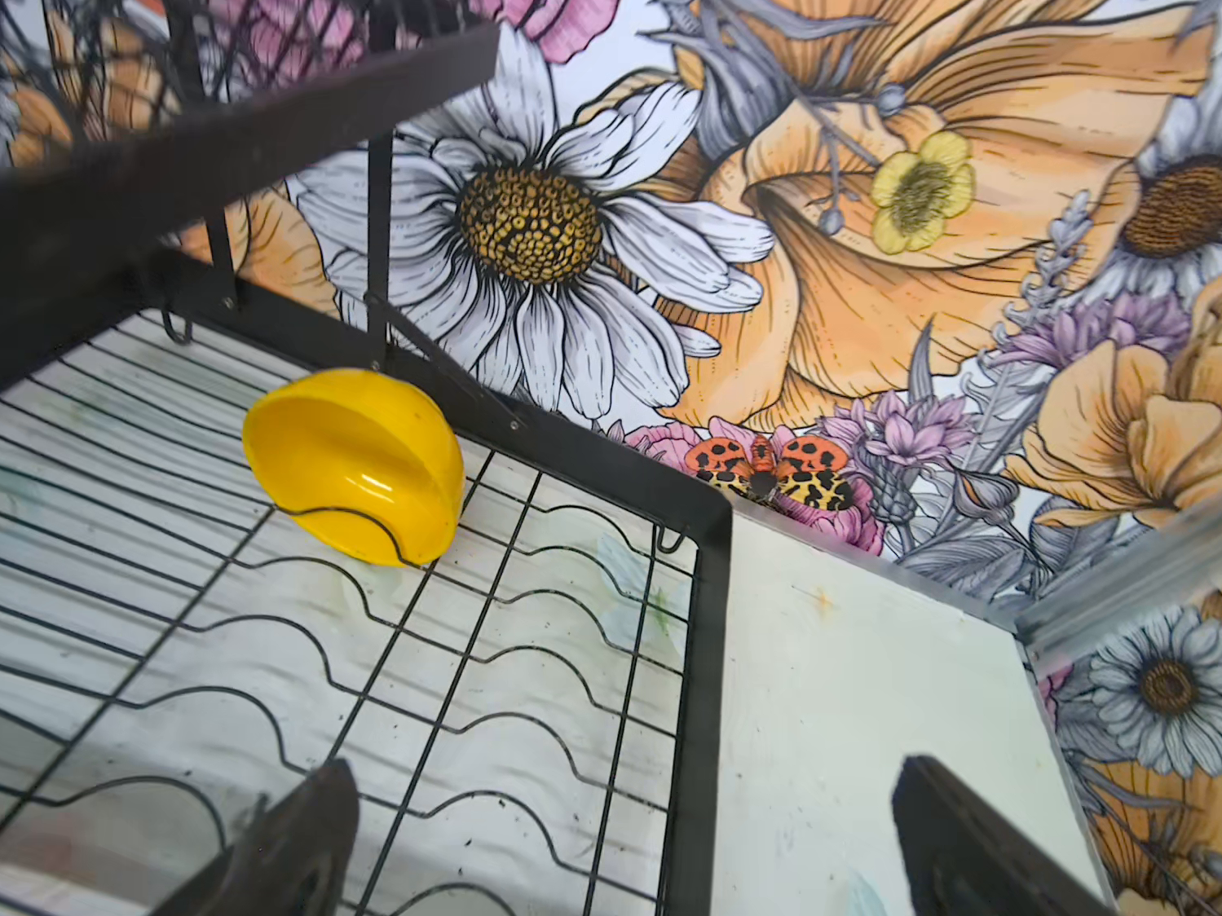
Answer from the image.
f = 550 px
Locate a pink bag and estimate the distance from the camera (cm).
Not in this picture
